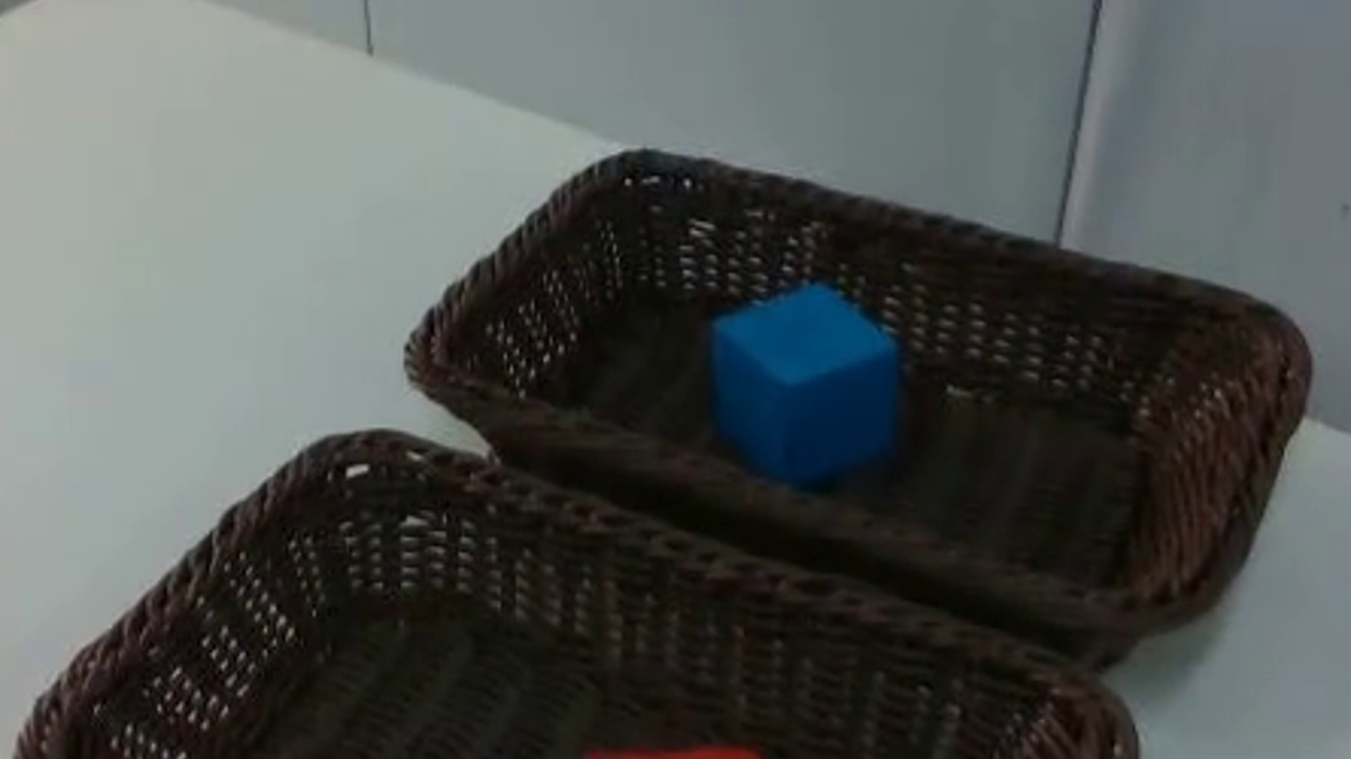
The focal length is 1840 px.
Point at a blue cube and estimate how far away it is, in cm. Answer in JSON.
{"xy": [799, 365], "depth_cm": 65.4}
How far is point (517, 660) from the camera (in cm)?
62.6
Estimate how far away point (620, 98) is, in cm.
91.2
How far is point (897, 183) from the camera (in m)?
0.834
